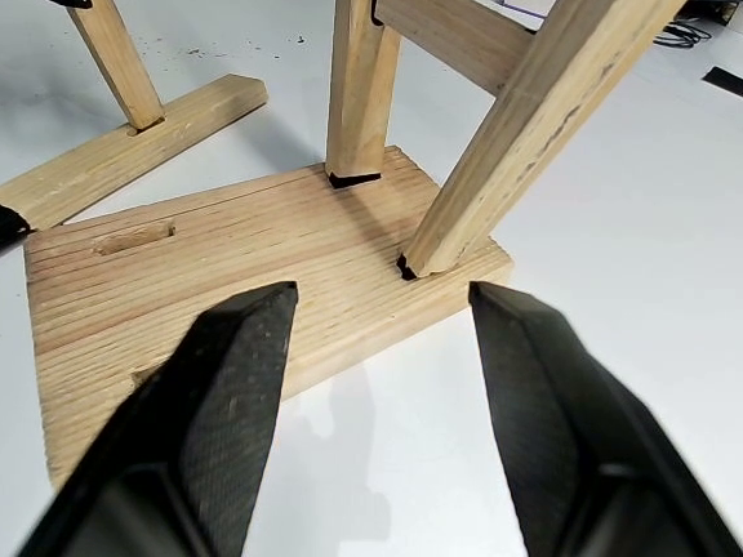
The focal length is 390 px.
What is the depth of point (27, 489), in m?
0.143
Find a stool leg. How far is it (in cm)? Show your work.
Position in the image: (99, 25)
Edge pixels: (83, 38), (121, 21)
Span in the image = sqrt((121 - 83)^2 + (38 - 21)^2) = 42 px
Physical span ≈ 2.3 cm
Depth = focal length * physical span / span in the image = 390 * 2.3 / 42 = 21.4 cm
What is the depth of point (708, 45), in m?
0.566
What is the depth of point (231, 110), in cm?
30.5
